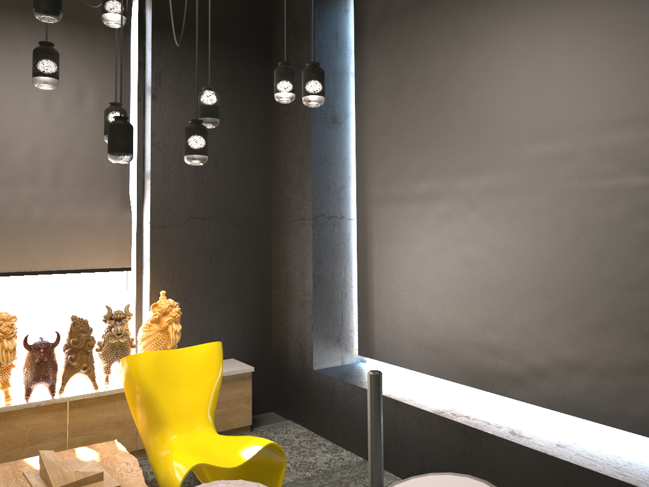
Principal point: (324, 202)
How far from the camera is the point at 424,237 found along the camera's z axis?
4091 millimetres

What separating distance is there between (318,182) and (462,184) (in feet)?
4.21

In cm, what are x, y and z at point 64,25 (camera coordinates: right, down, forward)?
(-205, -140, 442)

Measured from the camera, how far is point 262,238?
506 centimetres

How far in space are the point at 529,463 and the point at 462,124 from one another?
2.10 m

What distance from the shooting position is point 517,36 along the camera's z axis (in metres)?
3.47

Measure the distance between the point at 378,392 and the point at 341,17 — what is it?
14.8 feet

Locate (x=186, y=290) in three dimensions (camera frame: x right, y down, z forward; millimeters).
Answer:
(-1147, 727, 4641)

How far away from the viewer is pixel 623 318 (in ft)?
9.47

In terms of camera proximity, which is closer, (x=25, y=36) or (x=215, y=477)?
(x=215, y=477)

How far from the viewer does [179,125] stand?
4681 millimetres

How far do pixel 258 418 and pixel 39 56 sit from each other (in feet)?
11.3

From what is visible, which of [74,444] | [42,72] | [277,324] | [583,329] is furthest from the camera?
[277,324]

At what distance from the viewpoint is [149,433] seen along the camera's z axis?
334cm

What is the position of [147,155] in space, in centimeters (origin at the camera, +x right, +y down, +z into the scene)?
(-145, -39, 459)

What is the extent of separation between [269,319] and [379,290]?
1.15 m

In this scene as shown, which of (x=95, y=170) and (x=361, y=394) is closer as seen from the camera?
(x=361, y=394)

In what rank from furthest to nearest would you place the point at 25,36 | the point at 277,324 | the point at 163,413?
the point at 277,324 > the point at 25,36 > the point at 163,413

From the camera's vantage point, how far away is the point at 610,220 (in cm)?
295

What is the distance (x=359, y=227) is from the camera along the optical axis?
15.5ft

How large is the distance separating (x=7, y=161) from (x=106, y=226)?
0.85 m

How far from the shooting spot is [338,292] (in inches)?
184

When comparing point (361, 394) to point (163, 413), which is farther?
point (361, 394)
